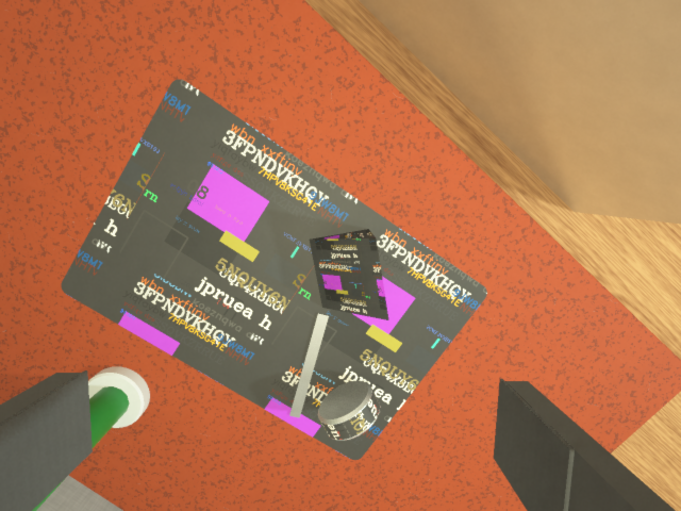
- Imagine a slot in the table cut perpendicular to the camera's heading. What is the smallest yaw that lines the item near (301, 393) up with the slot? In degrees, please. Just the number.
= 74
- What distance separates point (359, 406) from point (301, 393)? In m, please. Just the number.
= 0.112
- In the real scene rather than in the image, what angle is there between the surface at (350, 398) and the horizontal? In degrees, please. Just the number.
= 90
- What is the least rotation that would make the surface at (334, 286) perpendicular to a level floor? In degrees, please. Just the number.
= 43
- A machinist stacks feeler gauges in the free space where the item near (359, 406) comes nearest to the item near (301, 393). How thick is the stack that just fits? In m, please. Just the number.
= 0.030
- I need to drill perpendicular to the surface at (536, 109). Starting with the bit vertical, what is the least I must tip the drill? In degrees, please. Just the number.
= 90
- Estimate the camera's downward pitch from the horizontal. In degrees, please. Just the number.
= 79
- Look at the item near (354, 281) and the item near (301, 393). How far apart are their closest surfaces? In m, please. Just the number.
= 0.009
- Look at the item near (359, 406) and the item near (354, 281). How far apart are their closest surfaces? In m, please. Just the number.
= 0.113
